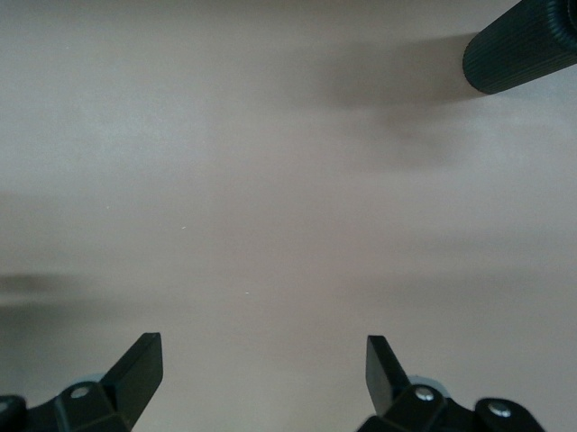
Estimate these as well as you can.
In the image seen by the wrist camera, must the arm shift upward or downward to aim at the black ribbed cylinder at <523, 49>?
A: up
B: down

A

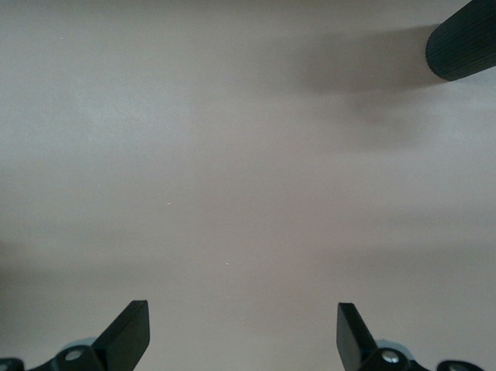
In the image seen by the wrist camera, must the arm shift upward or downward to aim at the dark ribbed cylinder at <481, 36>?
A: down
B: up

B

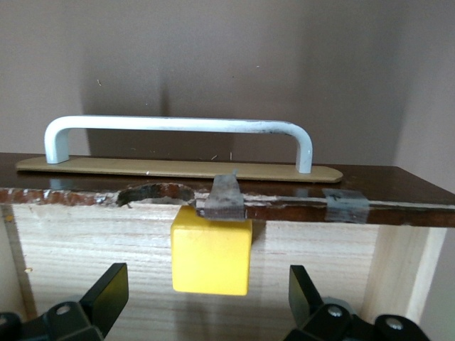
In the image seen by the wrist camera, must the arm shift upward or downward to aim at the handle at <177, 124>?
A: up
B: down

A

